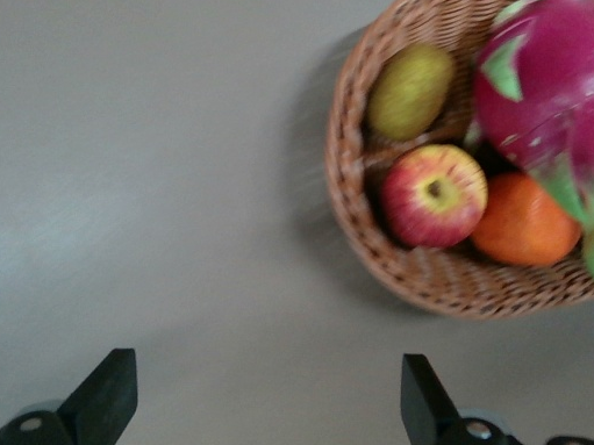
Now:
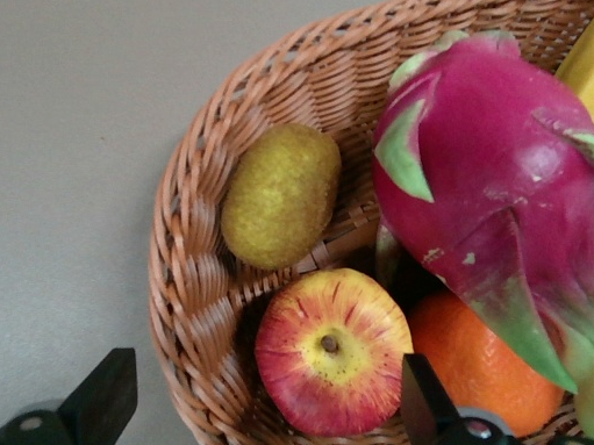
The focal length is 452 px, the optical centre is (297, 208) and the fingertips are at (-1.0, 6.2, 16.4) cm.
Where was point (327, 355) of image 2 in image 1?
[432, 195]
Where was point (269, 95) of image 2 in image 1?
[414, 21]
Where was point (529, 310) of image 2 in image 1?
[567, 174]
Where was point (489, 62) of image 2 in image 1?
[572, 11]
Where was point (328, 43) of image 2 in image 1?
out of view
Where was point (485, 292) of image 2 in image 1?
[541, 163]
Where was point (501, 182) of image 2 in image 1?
[565, 94]
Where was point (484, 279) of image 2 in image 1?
[542, 155]
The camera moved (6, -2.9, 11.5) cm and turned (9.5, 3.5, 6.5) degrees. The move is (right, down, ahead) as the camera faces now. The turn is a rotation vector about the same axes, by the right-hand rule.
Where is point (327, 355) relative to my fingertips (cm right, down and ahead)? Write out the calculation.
In image 1: (432, 195)
Lens distortion: small
Without the rotation = (432, 195) rotated by (-9.5, -3.5, -6.5) degrees = (405, 256)
Shift in y = 256 - 355 = -99 px
Pixels from centre = 256 - 208 = 48 px
Depth = (focal length × move down - pixels from centre × move ahead) / shift = (452 × (-2.9) - 48 × 11.5) / (-99) = (-1310.8 - 552) / (-99) = -1862.8 / (-99) = 18.8 cm
Right of the camera = (x - centre x) × depth / focal length = (327 - 297) × 18.8 / 452 = 1.2 cm
Down from the camera = (y - centre y) × depth / focal length = (355 - 208) × 18.8 / 452 = 6.1 cm
Offset = (right, down, depth) - fingertips = (1.2, 6.1, 18.8) - (-1.0, 6.2, 16.4) = (2.2, -0.1, 2.4) cm
Would the fingertips close on that exact spot? no
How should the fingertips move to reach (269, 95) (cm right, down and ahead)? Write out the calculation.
In image 1: (414, 21)
Lens distortion: small
Without the rotation = (414, 21) rotated by (-9.5, -3.5, -6.5) degrees = (363, 96)
Shift in x = 363 - 269 = 94 px
Pixels from centre = 363 - 297 = 66 px
Depth = (focal length × move right - pixels from centre × move ahead) / shift = (452 × 6 - 66 × 11.5) / 94 = (2712 - 759) / 94 = 1953 / 94 = 20.8 cm
Right of the camera = (x - centre x) × depth / focal length = (269 - 297) × 20.8 / 452 = -1.3 cm
Down from the camera = (y - centre y) × depth / focal length = (95 - 208) × 20.8 / 452 = -5.2 cm
Offset = (right, down, depth) - fingertips = (-1.3, -5.2, 20.8) - (-1.0, 6.2, 16.4) = (-0.3, -11.4, 4.4) cm
Would the fingertips close on that exact spot? no
